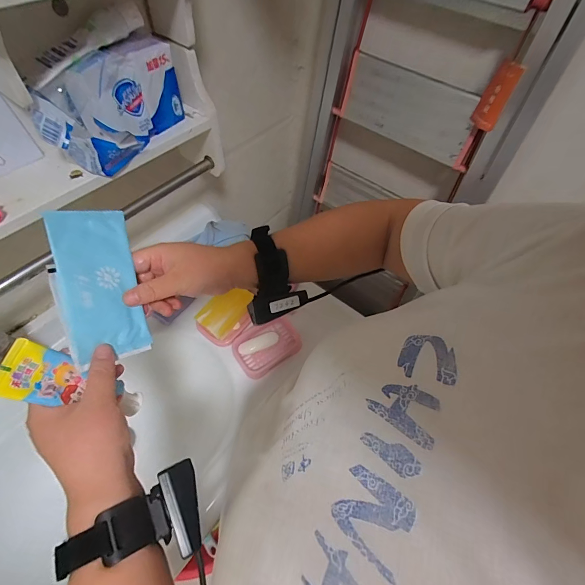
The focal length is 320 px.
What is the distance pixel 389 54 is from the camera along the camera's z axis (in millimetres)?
574

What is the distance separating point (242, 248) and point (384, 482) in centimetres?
26.1

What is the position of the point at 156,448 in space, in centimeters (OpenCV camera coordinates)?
(-26.8, 30.9, 64.1)

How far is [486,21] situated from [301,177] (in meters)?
0.617

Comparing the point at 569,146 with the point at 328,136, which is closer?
the point at 569,146

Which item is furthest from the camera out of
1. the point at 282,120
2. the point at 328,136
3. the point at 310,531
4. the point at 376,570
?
the point at 282,120

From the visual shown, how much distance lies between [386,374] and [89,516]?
240 mm

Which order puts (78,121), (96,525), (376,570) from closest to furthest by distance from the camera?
(376,570) < (96,525) < (78,121)

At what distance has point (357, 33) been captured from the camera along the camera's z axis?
22.75 inches

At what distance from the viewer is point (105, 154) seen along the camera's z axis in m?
0.395

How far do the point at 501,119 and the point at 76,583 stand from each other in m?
0.722

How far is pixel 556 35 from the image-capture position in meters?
0.424

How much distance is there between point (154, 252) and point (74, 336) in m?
0.107

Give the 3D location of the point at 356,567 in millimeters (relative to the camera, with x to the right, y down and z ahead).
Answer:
(30, 129, 152)

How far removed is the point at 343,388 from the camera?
23.4 centimetres

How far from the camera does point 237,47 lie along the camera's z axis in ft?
2.186

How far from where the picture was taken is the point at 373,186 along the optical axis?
772mm

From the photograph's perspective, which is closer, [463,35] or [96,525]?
[96,525]

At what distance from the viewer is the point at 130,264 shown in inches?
12.90

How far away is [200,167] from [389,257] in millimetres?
388

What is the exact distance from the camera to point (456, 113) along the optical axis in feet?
1.833

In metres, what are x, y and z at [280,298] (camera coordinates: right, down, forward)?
(-0.014, 0.006, 0.378)

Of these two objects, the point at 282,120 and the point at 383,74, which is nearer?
the point at 383,74
